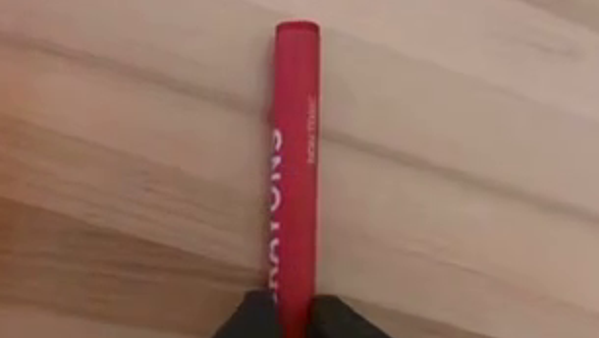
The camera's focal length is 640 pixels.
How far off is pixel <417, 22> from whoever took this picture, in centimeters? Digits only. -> 12.4
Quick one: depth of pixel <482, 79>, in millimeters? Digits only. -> 127
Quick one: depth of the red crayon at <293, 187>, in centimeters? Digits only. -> 10.9
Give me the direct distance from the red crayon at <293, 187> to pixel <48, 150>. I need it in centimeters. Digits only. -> 4.2
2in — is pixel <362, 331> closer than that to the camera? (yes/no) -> No
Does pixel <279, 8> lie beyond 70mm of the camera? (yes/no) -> Yes
